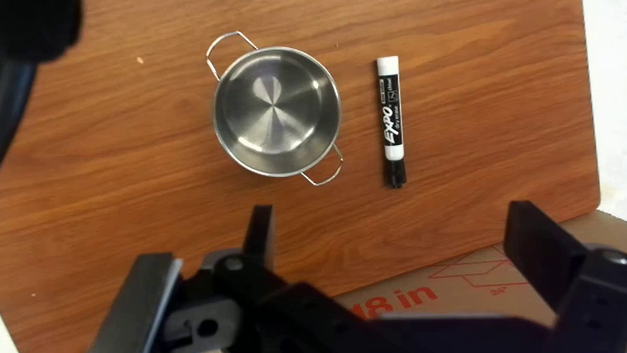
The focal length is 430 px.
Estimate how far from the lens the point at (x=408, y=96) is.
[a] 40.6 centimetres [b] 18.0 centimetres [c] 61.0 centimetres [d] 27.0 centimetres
a
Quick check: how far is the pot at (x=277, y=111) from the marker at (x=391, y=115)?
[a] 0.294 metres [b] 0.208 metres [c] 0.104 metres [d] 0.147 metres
c
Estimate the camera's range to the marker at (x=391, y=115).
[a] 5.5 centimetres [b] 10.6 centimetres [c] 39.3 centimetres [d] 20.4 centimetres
c
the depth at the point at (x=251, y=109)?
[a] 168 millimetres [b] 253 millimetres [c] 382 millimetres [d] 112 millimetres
c
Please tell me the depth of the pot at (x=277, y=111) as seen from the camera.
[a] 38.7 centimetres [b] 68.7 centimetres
a
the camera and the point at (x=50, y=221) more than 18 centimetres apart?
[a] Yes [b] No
a
